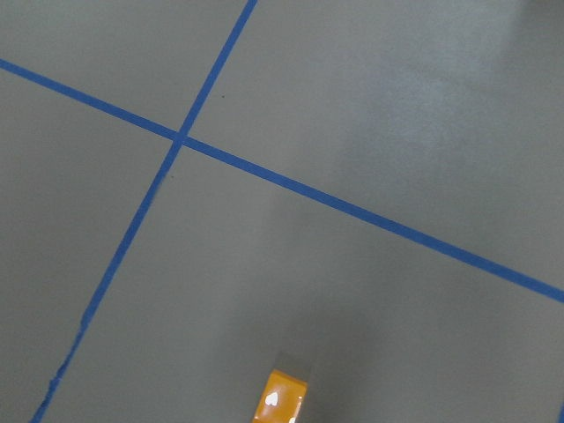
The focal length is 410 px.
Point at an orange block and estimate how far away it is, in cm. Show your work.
Position in the image: (285, 391)
Edge pixels: (261, 395), (298, 409)
Span in the image = √((298 - 261)² + (409 - 395)²) = 40 px
True span ≈ 3.1 cm
Distance from the camera = focal length × true span / span in the image = 410 × 3.1 / 40 = 31.8 cm
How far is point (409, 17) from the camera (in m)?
0.41
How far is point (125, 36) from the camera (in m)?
0.44
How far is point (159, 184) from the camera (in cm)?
40.1
